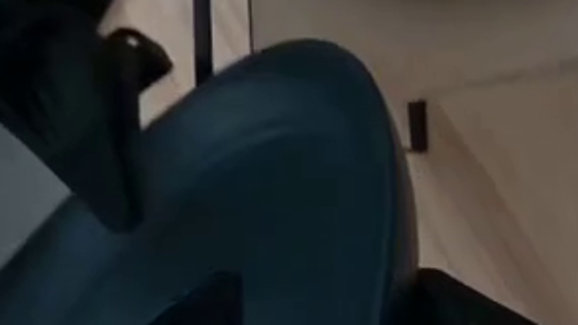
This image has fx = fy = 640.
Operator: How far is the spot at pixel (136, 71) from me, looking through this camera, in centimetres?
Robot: about 24.3 centimetres
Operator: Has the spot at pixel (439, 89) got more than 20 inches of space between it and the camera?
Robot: no
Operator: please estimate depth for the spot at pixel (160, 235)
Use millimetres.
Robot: about 206 millimetres
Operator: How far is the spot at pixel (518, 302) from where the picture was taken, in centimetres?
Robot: about 36.7 centimetres
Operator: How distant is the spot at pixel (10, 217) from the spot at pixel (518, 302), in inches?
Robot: about 123.2 inches
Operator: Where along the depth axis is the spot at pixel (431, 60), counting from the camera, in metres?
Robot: about 0.245 metres
